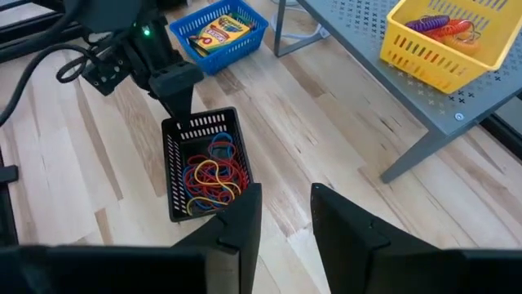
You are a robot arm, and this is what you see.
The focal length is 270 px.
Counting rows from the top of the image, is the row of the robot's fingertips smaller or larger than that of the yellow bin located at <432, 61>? larger
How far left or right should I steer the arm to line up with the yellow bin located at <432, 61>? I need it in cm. right 16.7
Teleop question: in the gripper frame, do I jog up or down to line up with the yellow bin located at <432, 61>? up
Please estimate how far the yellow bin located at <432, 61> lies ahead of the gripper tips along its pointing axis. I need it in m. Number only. 0.193
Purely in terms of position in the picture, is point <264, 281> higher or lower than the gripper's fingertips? lower
